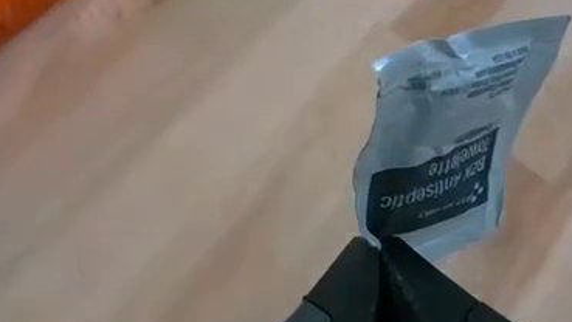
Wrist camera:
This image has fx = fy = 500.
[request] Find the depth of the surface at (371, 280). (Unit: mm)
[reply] 81 mm
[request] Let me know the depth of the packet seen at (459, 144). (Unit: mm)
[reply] 102 mm
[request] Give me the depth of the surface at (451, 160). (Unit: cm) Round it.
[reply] 10 cm
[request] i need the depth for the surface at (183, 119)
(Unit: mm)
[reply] 239 mm
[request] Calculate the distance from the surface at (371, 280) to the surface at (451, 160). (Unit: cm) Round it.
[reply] 4 cm
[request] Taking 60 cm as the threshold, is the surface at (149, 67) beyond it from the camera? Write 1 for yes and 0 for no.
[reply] 0
